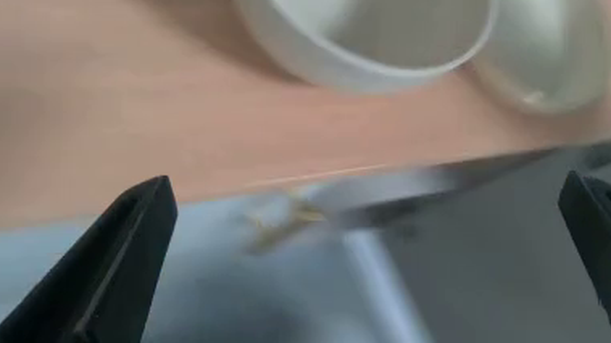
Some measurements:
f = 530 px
| the spot at pixel (239, 118) camera depth | 0.248 m |
| the spot at pixel (118, 284) camera depth | 0.093 m |
| the spot at pixel (455, 256) camera depth | 0.834 m |
| the spot at pixel (508, 271) camera depth | 0.744 m |
| the spot at pixel (561, 293) camera depth | 0.673 m |
